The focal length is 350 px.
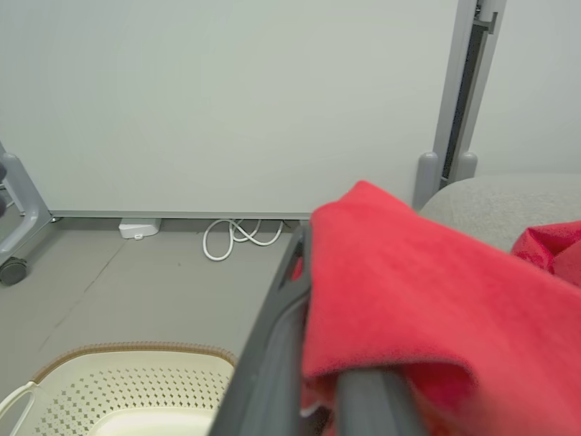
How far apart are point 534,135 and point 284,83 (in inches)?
19.77

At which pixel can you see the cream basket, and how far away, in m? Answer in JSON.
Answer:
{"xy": [103, 401], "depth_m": 0.544}

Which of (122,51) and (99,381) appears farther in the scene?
(122,51)

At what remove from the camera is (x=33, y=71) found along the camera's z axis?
708 mm

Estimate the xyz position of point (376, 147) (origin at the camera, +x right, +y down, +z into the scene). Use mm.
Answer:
(178, -146, 710)

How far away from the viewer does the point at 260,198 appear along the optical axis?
0.825 meters

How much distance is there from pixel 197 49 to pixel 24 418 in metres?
0.608

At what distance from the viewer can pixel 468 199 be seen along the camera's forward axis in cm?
40.0

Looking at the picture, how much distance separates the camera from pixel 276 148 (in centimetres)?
74.1

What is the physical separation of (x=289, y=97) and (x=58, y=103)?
0.477 m

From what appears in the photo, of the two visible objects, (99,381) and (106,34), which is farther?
(106,34)

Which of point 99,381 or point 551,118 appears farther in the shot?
point 551,118

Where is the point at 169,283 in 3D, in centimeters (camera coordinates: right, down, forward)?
(-26.6, 14.5, 80.0)

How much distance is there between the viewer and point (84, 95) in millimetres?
727

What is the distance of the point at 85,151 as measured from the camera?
808 mm

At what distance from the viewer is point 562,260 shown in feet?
0.793

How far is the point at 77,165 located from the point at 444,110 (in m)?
0.806

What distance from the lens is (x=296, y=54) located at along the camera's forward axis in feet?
2.047
